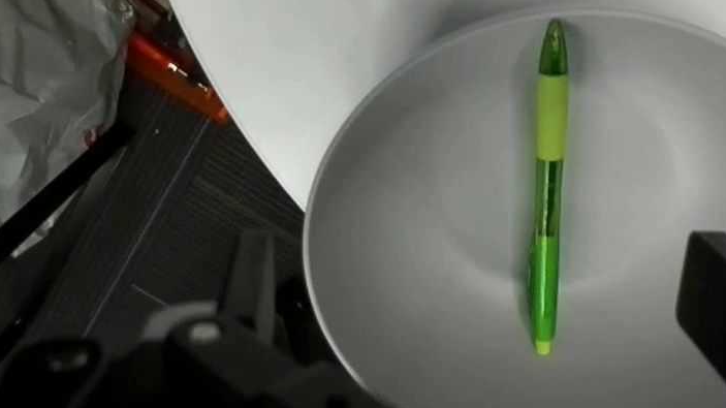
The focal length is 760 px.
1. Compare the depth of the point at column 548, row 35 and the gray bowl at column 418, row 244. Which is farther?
The gray bowl at column 418, row 244.
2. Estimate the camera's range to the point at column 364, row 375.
0.268 metres.
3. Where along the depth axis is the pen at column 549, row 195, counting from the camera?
0.291 metres.
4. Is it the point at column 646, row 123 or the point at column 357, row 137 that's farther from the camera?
The point at column 646, row 123.
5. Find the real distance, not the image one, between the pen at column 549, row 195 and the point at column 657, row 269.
0.060 metres.
